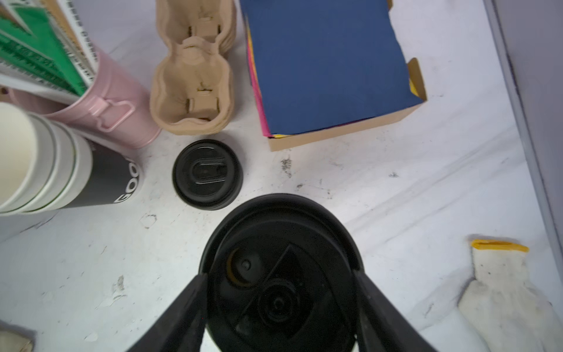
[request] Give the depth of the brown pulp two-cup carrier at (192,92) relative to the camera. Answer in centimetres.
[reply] 30.0
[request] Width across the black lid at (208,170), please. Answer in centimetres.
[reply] 8.8
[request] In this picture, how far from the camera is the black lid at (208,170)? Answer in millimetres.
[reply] 259
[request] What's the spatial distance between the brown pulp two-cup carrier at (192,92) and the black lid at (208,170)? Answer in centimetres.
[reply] 12.5
